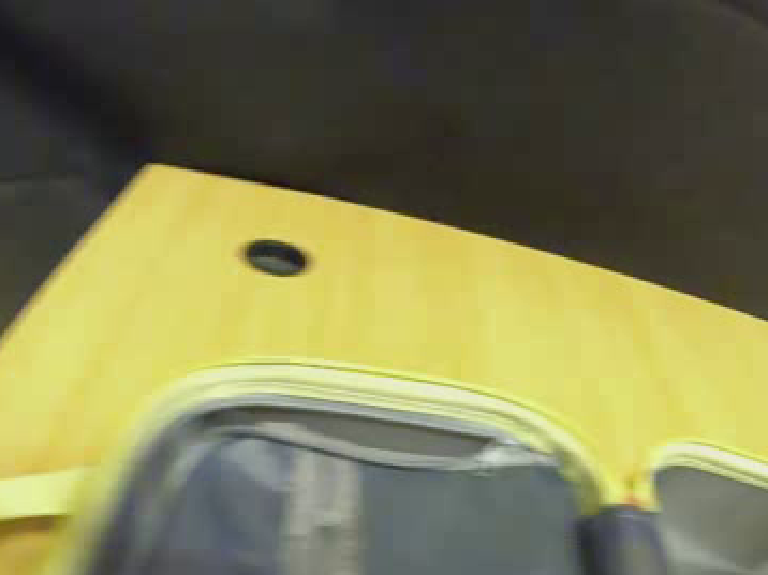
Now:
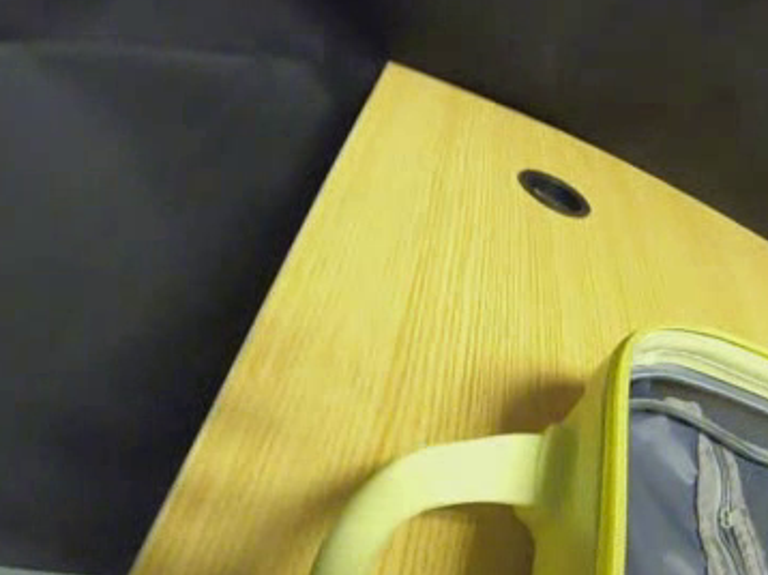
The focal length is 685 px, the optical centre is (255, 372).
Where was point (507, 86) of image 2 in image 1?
[257, 164]
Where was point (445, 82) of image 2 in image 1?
[199, 172]
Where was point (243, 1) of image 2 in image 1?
[10, 133]
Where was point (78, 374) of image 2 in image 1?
out of view
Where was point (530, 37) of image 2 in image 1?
[259, 116]
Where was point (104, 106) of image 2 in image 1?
out of view
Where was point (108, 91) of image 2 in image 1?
out of view
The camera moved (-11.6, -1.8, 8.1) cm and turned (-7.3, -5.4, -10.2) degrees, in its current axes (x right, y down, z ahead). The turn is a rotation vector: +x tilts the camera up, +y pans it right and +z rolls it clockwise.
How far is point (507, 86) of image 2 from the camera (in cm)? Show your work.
Same point in image 1: (257, 164)
Lens distortion: too large to triangulate
Depth ~ 51.9 cm
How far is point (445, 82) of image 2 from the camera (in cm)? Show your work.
Same point in image 1: (199, 172)
Lens distortion: too large to triangulate
Depth ~ 53.5 cm
